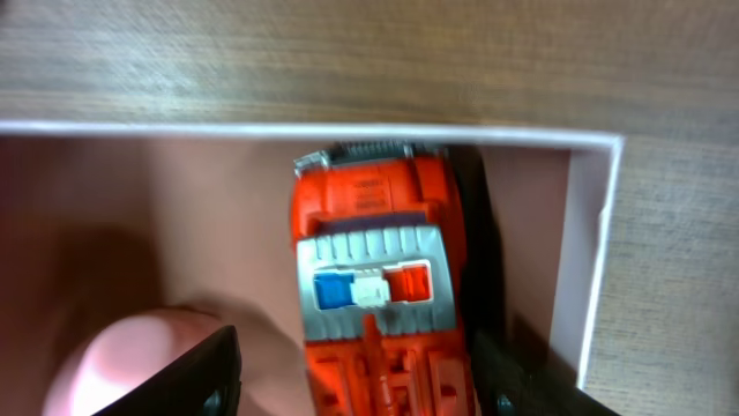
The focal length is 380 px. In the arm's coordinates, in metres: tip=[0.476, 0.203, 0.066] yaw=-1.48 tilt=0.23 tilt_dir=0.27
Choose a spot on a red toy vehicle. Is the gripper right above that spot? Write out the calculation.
Red toy vehicle: at (378, 218)
Spot straight below the gripper: (365, 338)
Error right in the image ≈ 0.003 m
Error up in the image ≈ 0.029 m
Image right, in the arm's axes = (cos(yaw), sin(yaw)) = (cos(-1.48), sin(-1.48)) = (0.091, -0.996)
Image up, in the arm's axes = (-sin(yaw), cos(yaw)) = (0.996, 0.091)
Move = error right * image right + error up * image up = 0.003 * (0.091, -0.996) + 0.029 * (0.996, 0.091) = (0.029, 0.000) m
New position = tip + move = (0.476, 0.203) + (0.029, 0.000) = (0.505, 0.203) m
Distance to move = sqrt(0.029^2 + 0.000^2) = 0.029 m
Lined up (within 0.02 m)? 0.029 >= 0.02, so no
